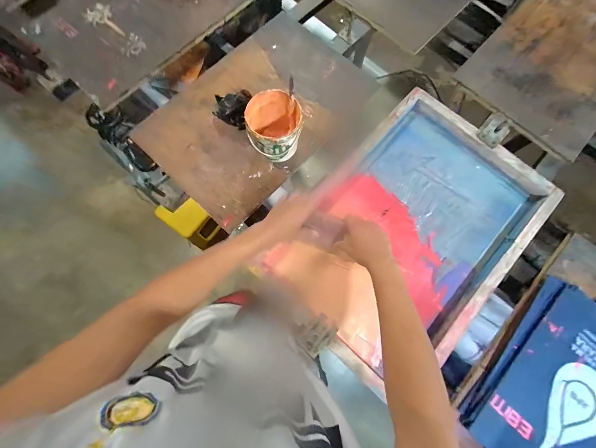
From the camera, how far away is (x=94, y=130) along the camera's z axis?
1.432 m

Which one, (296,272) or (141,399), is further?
(296,272)

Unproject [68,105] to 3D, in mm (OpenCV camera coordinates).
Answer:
(-1521, -784, 1696)

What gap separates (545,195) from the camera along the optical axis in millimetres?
629

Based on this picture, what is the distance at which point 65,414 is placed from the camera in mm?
200

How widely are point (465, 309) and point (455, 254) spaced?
12.9 cm

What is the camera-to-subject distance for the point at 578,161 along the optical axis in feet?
2.830

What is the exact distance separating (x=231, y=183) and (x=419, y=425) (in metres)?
0.589

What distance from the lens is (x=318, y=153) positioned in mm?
713

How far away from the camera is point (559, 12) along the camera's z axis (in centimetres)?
80.7

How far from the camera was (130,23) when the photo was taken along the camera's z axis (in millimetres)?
779

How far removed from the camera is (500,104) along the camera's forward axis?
76.4cm

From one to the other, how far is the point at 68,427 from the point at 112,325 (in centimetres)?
13.4

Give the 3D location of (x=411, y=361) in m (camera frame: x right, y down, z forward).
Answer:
(0.155, 0.188, 0.350)

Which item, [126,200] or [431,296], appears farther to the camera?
[126,200]

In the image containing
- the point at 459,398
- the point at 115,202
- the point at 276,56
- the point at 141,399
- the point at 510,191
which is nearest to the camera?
the point at 141,399

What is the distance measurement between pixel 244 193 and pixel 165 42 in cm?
57.7

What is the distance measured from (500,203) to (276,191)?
578 mm

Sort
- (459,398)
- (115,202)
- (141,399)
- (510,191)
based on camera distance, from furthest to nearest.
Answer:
(115,202), (510,191), (459,398), (141,399)

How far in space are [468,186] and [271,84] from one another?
0.602m

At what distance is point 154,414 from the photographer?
0.720 feet

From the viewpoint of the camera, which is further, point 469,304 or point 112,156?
point 112,156

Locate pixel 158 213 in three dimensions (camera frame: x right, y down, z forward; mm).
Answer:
(-733, -55, 1346)
